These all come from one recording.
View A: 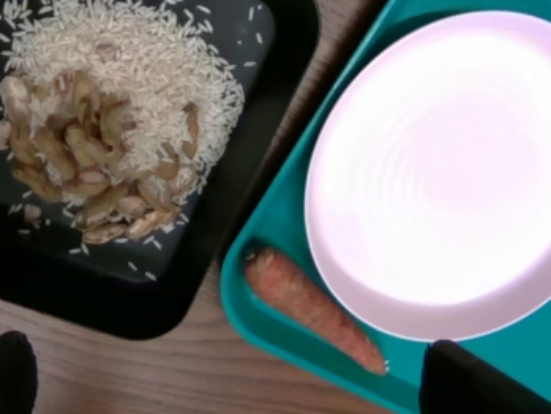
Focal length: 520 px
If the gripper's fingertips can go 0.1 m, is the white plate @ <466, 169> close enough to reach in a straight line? No.
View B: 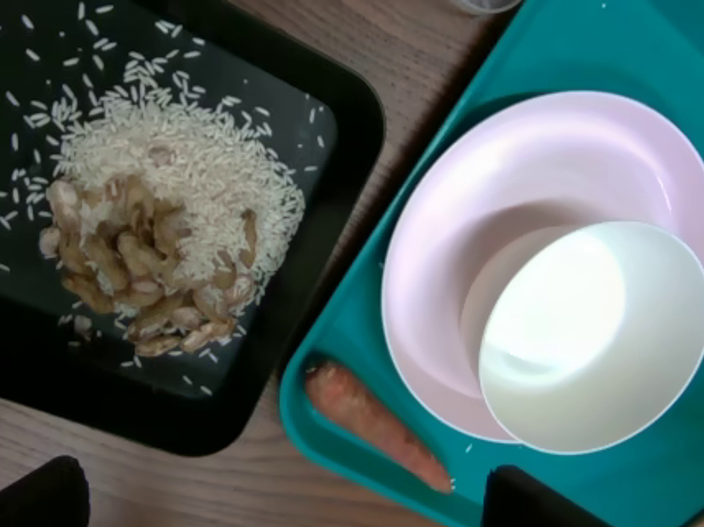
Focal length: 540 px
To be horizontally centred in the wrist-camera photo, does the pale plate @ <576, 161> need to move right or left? Left.
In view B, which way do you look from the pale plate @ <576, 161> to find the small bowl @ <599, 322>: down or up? Down.
